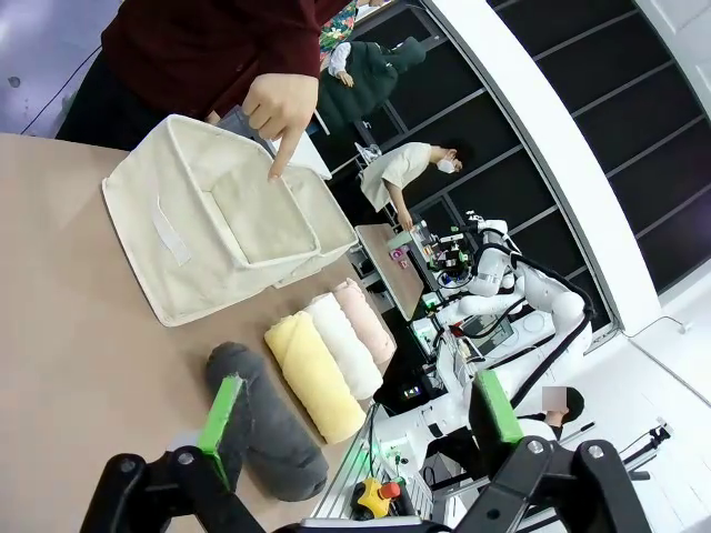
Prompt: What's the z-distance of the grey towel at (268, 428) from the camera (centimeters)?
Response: 43.7 centimeters

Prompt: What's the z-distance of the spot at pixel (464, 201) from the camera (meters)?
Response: 4.689 meters

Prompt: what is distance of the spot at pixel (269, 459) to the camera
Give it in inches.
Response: 17.1 inches

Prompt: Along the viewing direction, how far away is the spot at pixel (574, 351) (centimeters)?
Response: 96.7 centimeters

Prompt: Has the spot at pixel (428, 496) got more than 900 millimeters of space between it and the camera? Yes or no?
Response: Yes

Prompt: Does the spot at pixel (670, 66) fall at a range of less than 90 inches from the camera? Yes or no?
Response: No

